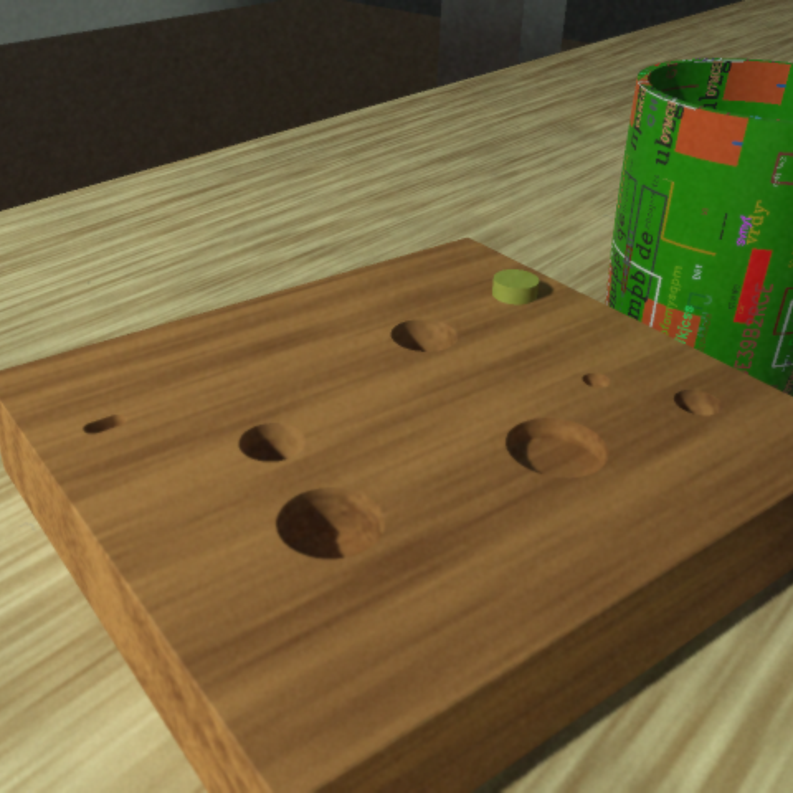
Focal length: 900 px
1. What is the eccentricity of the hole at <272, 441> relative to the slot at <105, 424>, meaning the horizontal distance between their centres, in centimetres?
Approximately 5.1 cm
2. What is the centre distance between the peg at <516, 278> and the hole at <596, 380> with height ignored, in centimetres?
Approximately 6.5 cm
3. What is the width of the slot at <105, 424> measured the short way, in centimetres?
Approximately 0.6 cm
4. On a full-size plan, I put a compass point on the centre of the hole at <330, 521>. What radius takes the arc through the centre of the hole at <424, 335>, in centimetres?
Approximately 10.5 cm
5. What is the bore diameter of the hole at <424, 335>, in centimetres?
Approximately 2.4 cm
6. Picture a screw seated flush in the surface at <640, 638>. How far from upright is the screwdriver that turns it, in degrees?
Approximately 90 deg
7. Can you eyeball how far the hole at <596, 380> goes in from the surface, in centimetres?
Approximately 0.4 cm
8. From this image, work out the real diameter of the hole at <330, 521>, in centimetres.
Approximately 2.8 cm
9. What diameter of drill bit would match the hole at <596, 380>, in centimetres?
Approximately 0.9 cm
